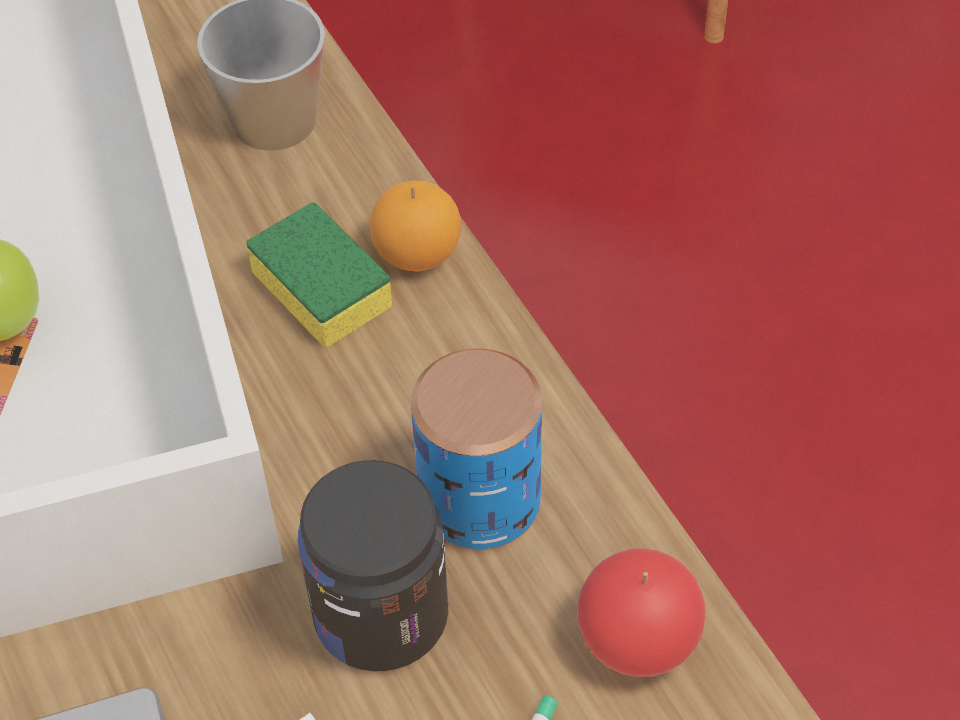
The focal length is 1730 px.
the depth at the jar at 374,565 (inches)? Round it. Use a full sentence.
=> The estimated depth of the jar at 374,565 from the camera is 36 inches.
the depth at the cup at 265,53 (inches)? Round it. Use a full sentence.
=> The estimated depth of the cup at 265,53 from the camera is 49 inches.
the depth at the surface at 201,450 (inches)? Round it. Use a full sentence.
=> The estimated depth of the surface at 201,450 from the camera is 37 inches.
